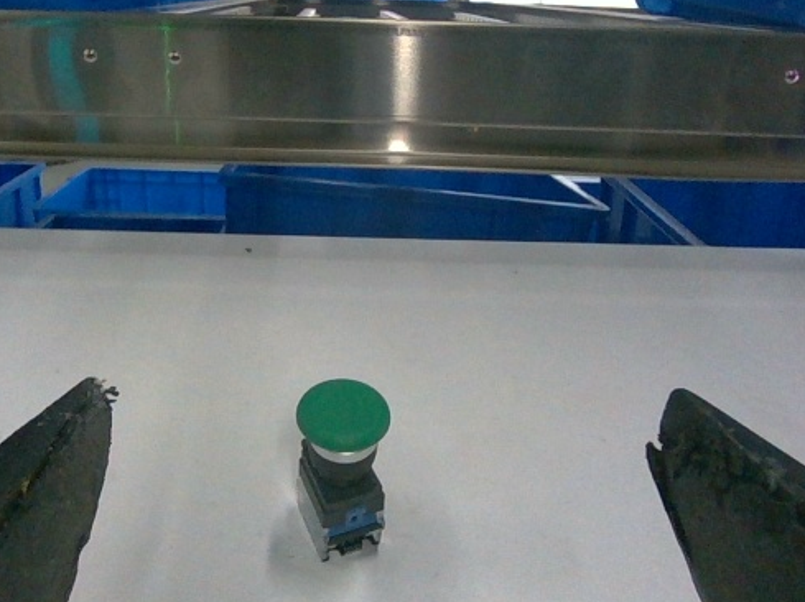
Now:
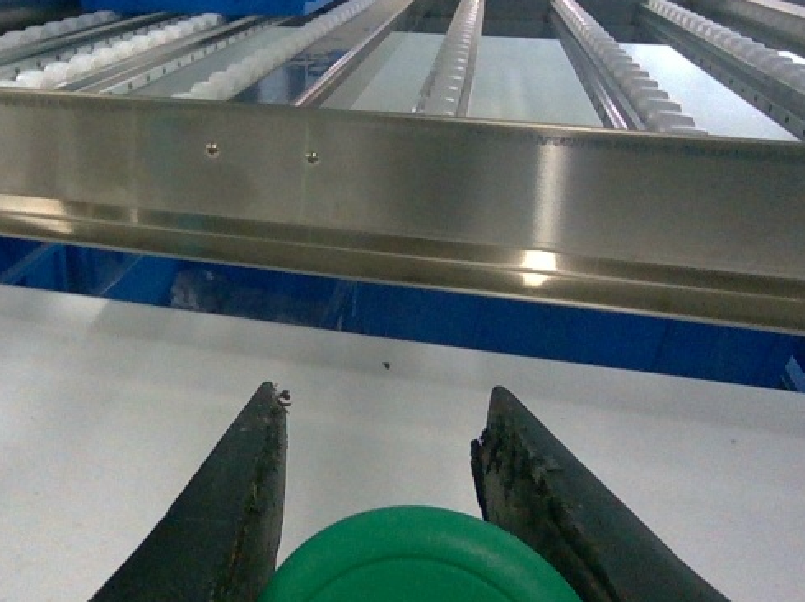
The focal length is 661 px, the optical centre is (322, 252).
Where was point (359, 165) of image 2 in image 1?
[213, 60]
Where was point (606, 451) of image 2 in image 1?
[426, 287]
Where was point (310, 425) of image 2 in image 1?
[186, 292]
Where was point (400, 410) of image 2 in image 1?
[262, 277]
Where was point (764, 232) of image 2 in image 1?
[512, 94]
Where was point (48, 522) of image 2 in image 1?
out of view
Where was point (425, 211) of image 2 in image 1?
[268, 97]
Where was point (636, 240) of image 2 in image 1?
[427, 109]
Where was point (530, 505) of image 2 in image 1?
on the gripper
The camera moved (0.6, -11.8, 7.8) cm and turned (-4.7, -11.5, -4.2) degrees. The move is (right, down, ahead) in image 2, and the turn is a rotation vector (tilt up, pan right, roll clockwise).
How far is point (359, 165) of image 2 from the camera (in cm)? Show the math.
Same point in image 1: (213, 60)
Lens distortion: small
With the camera's turn undone = (213, 60) rotated by (4.7, 11.5, 4.2) degrees = (362, -1)
Disparity in y = -1 - 165 = -166 px
Pixels from centre = -1 - 252 = -253 px
Depth = (focal length * move down - pixels from centre * move ahead) / disparity = (661 * (-11.8) - (-253) * 7.8) / (-166) = (-7799.8 - (-1973.4)) / (-166) = -5826.4 / (-166) = 35.1 cm
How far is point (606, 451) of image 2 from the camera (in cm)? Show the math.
Same point in image 1: (426, 287)
Lens distortion: small
With the camera's turn undone = (426, 287) rotated by (4.7, 11.5, 4.2) degrees = (567, 246)
Disparity in y = 246 - 451 = -205 px
Pixels from centre = 246 - 252 = -6 px
Depth = (focal length * move down - pixels from centre * move ahead) / disparity = (661 * (-11.8) - (-6) * 7.8) / (-205) = (-7799.8 - (-46.8)) / (-205) = -7753 / (-205) = 37.8 cm
